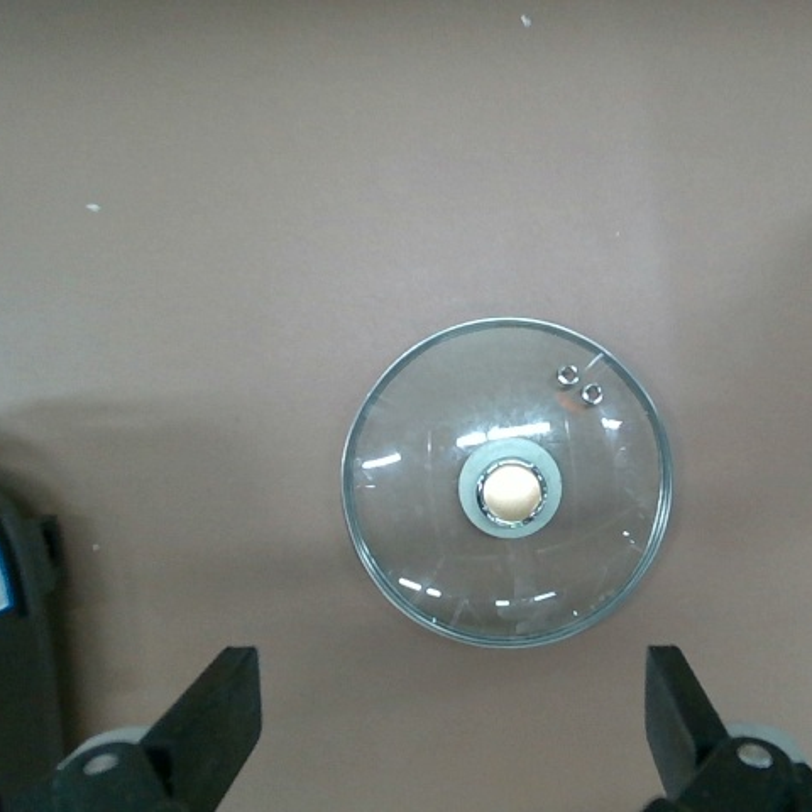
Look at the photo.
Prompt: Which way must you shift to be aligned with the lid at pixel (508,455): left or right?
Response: Right

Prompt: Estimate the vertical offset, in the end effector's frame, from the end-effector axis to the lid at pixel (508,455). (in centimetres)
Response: Up 0.8 cm

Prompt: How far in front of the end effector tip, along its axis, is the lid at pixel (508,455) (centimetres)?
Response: 28.8 cm

